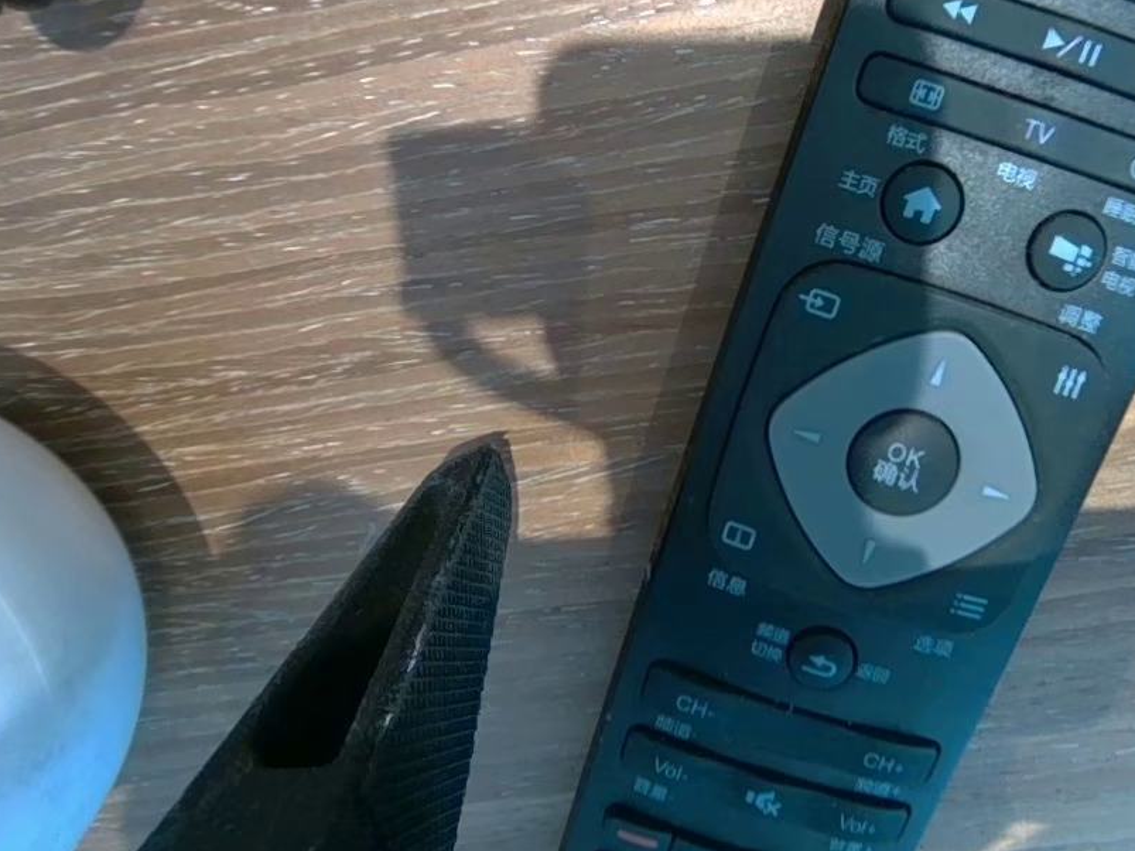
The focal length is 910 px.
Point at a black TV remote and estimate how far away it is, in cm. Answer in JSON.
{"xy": [1055, 58], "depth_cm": 9.9}
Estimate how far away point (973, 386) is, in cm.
10.8
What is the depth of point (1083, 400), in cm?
10.8
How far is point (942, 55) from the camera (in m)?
0.10
